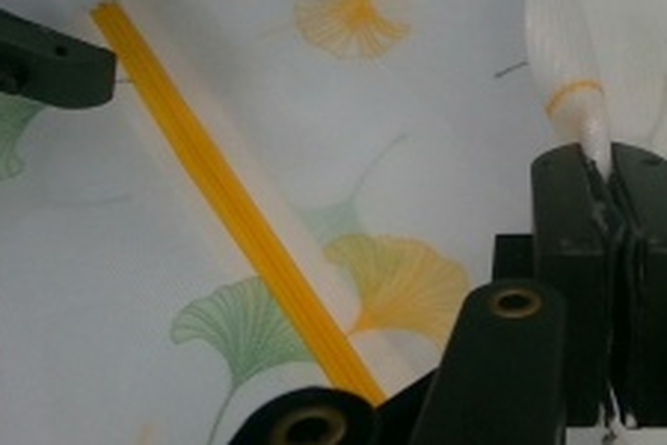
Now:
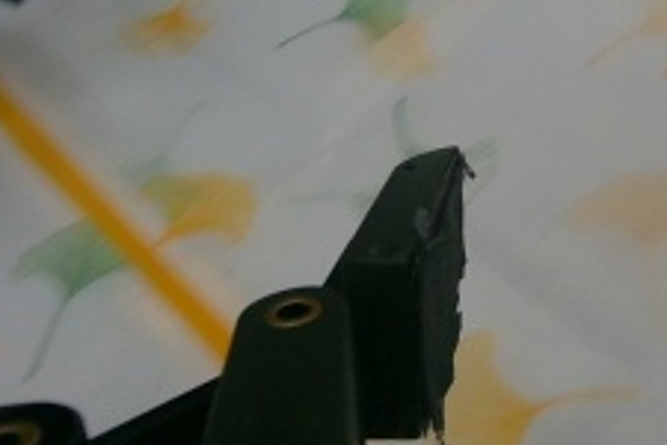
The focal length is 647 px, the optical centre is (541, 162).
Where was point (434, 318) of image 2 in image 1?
on the gripper
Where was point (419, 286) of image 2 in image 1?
on the gripper
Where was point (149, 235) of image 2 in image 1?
[337, 317]
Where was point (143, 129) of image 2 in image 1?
[327, 159]
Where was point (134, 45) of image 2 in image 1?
[315, 39]
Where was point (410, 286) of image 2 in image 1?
on the gripper
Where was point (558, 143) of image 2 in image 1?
out of view
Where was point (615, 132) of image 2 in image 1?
out of view
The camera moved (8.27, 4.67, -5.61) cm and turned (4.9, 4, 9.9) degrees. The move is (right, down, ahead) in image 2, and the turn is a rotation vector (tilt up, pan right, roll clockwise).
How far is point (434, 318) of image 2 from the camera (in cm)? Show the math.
Same point in image 1: it moves with the camera, so can't triangulate
Depth by eye ≈ 7.9 cm
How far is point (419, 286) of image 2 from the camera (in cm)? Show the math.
Same point in image 1: it moves with the camera, so can't triangulate
Depth by eye ≈ 7.3 cm
